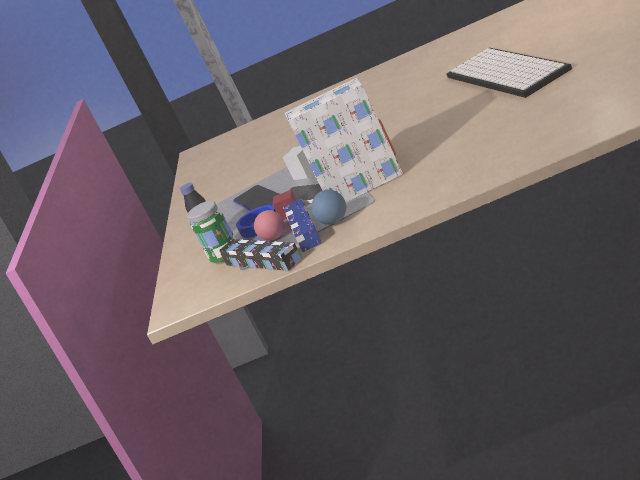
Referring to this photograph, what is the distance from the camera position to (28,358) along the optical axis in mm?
4266

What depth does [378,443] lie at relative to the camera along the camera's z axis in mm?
3671

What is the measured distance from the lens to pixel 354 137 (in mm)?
2822

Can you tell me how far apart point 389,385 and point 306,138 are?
4.218 ft

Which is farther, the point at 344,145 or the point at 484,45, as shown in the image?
the point at 484,45

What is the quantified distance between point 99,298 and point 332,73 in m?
3.80

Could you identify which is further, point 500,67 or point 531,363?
point 531,363

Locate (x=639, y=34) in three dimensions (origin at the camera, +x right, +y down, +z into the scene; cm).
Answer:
(69.7, -44.8, 298.3)

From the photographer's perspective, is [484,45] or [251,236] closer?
[251,236]

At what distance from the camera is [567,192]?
4482 millimetres

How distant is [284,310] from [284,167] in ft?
4.81

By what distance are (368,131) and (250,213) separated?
34.5 cm

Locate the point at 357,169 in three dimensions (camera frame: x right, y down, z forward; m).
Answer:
(0.078, -0.147, 2.848)

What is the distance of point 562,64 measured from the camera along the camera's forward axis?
9.770 feet

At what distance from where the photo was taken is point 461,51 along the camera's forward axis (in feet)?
11.14

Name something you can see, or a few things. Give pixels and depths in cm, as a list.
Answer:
- block [298, 163]: 307.7 cm
- ball [328, 207]: 275.5 cm

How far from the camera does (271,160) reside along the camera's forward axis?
330.5 cm

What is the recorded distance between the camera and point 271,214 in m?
2.83
